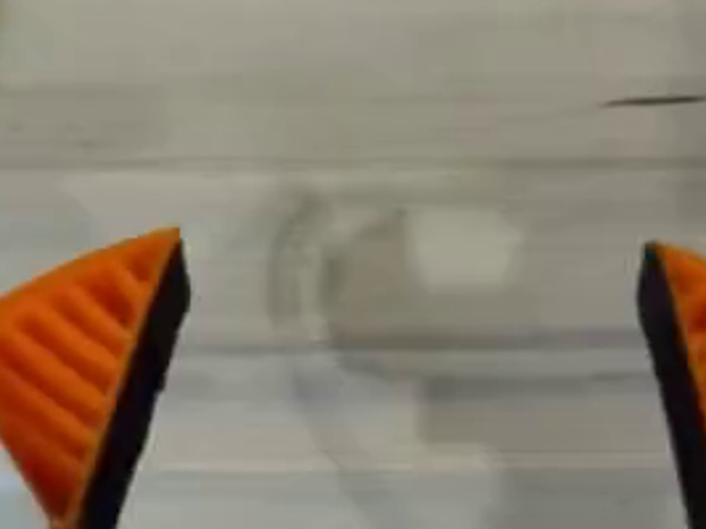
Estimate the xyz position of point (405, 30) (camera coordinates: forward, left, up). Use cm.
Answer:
(47.2, -2.6, 11.6)

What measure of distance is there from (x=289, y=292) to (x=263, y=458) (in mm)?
82

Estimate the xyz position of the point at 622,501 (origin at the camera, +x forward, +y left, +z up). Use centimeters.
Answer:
(47.1, -13.1, -11.4)

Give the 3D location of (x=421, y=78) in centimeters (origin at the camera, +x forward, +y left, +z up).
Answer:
(47.1, -3.4, 9.2)

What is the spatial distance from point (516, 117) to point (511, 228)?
55mm

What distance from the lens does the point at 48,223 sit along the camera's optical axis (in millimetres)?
476

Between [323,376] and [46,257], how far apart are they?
0.483 ft

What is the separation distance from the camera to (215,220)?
47.4 cm

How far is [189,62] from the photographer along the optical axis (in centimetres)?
47.4

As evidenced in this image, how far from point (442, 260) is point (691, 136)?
13.7 centimetres

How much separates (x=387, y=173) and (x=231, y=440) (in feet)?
0.49

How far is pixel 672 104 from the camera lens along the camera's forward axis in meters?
0.47

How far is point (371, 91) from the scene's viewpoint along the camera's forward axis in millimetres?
472

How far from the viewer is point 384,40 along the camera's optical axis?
472mm

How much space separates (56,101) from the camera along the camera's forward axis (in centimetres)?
47.6

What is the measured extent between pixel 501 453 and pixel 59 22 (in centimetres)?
30.2

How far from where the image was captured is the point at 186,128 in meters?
0.47

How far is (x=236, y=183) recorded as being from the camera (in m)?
0.47
